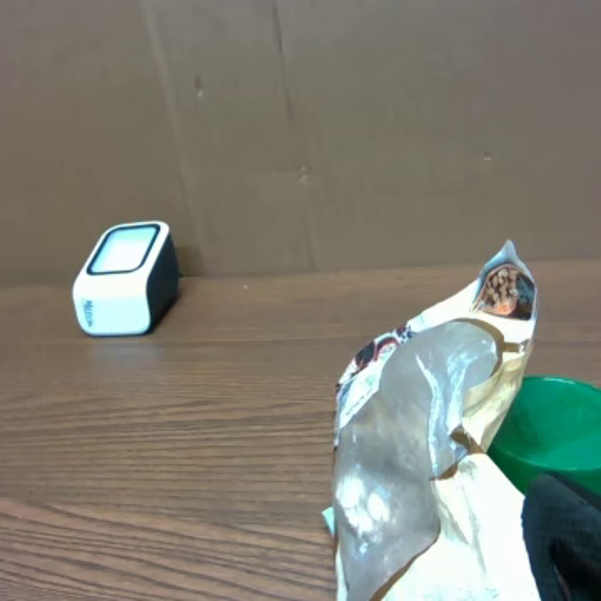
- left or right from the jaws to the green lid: right
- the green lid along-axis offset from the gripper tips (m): 0.12
